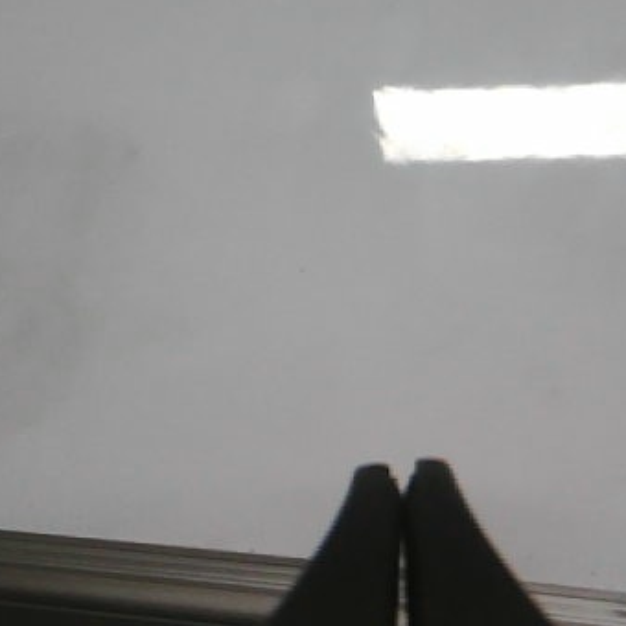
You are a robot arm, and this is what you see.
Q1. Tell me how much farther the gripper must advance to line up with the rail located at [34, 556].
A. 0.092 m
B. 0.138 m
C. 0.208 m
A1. B

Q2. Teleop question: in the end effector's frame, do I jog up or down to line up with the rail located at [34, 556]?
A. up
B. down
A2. B

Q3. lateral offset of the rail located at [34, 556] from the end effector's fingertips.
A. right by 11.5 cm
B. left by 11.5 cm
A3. B

